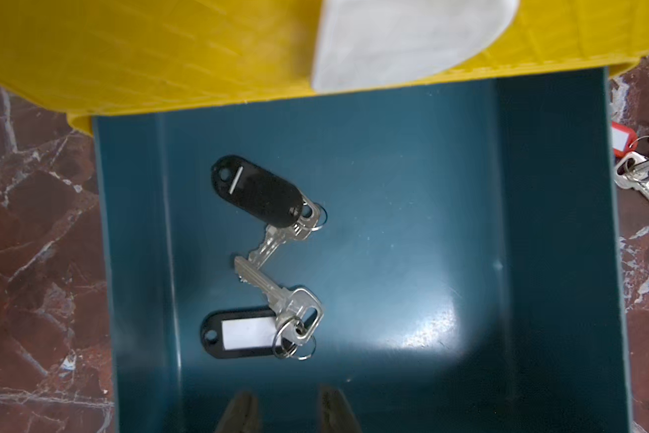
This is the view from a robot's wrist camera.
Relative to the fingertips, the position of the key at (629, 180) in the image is higher.
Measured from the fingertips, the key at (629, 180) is 318 mm away.
